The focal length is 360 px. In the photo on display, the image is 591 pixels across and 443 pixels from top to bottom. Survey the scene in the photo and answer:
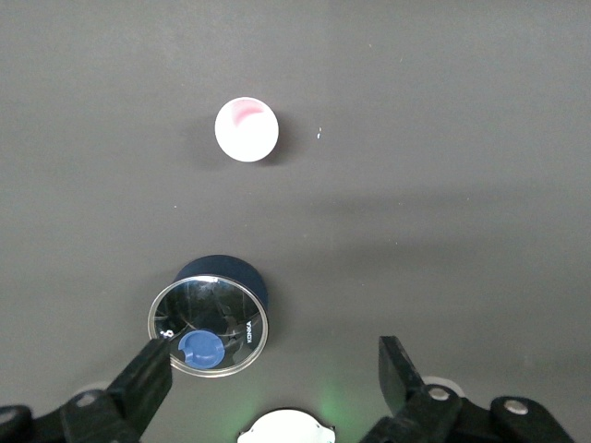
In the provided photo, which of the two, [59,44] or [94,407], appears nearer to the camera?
[94,407]

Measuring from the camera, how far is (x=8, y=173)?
20.29 inches

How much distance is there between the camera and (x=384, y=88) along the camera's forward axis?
49.6 centimetres

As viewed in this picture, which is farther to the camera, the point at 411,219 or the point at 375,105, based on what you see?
the point at 411,219

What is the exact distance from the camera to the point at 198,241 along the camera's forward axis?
55.9 cm

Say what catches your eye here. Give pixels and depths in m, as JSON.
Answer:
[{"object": "dark blue pot", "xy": [211, 319], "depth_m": 0.515}]

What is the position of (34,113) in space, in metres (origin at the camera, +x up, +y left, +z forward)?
(0.155, 0.365, 0.490)

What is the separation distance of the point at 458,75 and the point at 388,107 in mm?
105

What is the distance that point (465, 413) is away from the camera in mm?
101

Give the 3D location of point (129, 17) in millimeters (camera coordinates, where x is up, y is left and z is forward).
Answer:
(269, 218, 457)

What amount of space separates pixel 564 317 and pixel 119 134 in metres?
0.793

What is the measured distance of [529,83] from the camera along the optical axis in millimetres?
501

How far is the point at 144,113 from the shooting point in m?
0.496

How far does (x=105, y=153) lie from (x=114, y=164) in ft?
0.063

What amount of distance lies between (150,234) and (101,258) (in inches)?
3.65

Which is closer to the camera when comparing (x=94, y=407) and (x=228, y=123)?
(x=94, y=407)

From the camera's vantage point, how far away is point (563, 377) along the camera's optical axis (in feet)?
2.204

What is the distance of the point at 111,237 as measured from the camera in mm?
552
